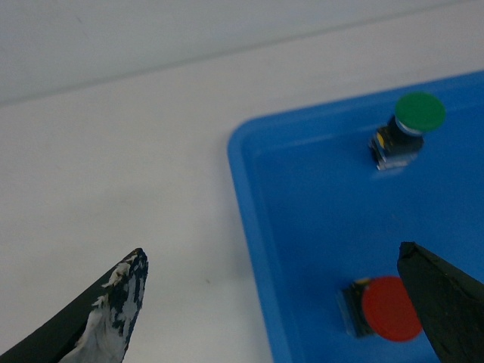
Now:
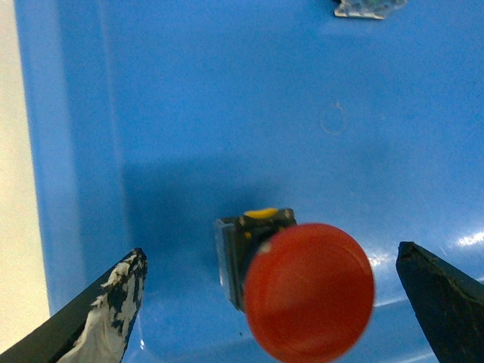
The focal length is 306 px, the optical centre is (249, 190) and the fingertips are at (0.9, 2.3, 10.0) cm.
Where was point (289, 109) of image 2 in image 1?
[364, 223]
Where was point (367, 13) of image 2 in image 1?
[397, 164]
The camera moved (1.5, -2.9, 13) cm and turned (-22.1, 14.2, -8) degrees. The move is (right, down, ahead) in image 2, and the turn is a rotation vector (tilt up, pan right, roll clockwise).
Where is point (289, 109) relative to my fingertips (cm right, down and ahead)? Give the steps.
In image 1: (364, 223)
Lens distortion: small
Corrected for the turn = (364, 223) rotated by (22.1, -14.2, 8) degrees = (287, 114)
Disparity in y = 114 - 109 = 5 px, too small to triangulate
Estimated depth ≈ 16.0 cm
Right of the camera = (x - centre x) × depth / focal length = (289 - 249) × 16.0 / 306 = 2.1 cm
Down from the camera = (y - centre y) × depth / focal length = (109 - 190) × 16.0 / 306 = -4.2 cm
From the fingertips = (right, down, depth) - fingertips = (2.1, -4.2, 16.0) - (0.9, 2.3, 10.0) = (1.2, -6.5, 6.0) cm
Would closing now pinch that exact spot? no
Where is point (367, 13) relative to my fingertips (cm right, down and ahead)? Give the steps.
In image 1: (397, 164)
Lens distortion: small
Corrected for the turn = (397, 164) rotated by (22.1, -14.2, 8) degrees = (331, 60)
Disparity in y = 60 - 13 = 47 px
Pixels from centre = 60 - 190 = -130 px
Depth = (focal length × move down - pixels from centre × move ahead) / disparity = (306 × (-2.9) - (-130) × 13) / 47 = (-887.4 - (-1690)) / 47 = 802.6 / 47 = 17.1 cm
Right of the camera ≈ 6.7 cm
Down from the camera ≈ -10.1 cm
From the fingertips = (right, down, depth) - fingertips = (6.7, -10.1, 17.1) - (0.9, 2.3, 10.0) = (5.8, -12.4, 7.1) cm
Would closing now pinch that exact spot? no
